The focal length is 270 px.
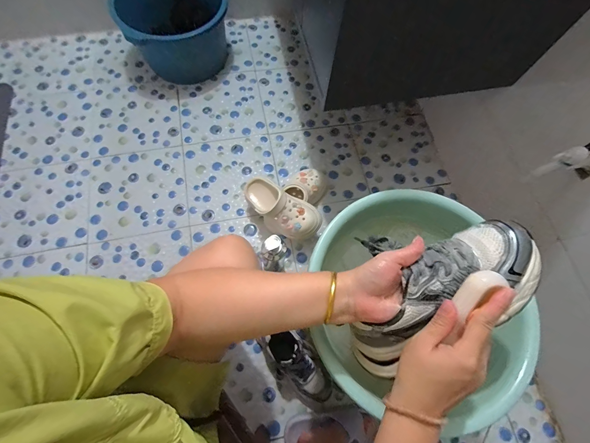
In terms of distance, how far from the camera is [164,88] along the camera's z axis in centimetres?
100.6

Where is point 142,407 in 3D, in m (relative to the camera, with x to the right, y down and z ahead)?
(-0.109, 0.132, 0.196)

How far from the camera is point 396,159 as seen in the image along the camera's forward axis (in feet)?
3.16

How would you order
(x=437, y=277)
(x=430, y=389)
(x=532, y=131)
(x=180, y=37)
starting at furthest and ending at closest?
(x=180, y=37) → (x=532, y=131) → (x=437, y=277) → (x=430, y=389)

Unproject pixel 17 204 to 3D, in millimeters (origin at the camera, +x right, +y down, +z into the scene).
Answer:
(-835, -52, 828)

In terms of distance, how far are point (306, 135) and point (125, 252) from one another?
2.272 feet

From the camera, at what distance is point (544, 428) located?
28.00 inches

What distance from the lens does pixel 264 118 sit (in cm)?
98.4

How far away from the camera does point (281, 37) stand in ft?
3.72

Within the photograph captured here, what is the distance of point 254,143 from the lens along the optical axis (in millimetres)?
947

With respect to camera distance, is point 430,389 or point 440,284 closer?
point 430,389

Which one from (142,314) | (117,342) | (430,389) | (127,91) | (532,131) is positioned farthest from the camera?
(127,91)

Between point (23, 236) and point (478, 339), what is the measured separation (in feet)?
3.75

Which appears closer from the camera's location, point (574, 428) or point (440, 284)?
point (440, 284)

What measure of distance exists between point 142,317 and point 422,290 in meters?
0.27

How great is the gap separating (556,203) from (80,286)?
2.829ft

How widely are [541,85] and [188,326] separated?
950mm

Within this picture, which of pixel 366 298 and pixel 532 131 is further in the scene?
pixel 532 131

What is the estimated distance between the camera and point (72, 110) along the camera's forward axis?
917mm

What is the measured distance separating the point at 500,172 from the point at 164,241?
102.1 centimetres

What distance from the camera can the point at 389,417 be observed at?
10.43 inches

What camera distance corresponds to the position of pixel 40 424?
13.7 cm

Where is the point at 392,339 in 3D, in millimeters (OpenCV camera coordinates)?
(114, 138, 322)
